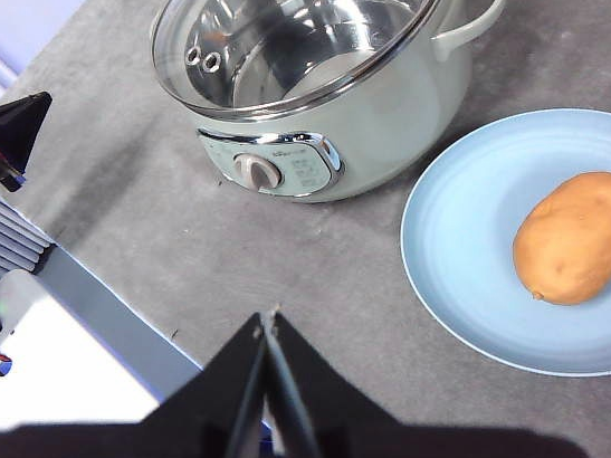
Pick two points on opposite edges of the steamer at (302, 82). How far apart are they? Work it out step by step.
Real span ≈ 24.5 cm
Edges: (160, 82), (467, 82)
Apparent span = 467 - 160 = 307 px
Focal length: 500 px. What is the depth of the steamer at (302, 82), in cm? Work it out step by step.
Distance from the camera = focal length * real span / apparent span = 500 * 24.5 / 307 = 39.9 cm
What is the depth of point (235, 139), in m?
0.37
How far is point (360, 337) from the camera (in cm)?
38.8
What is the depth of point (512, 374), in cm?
33.6
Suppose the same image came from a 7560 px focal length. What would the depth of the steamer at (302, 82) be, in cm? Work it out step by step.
Distance from the camera = focal length * real span / apparent span = 7560 * 24.5 / 307 = 603.3 cm
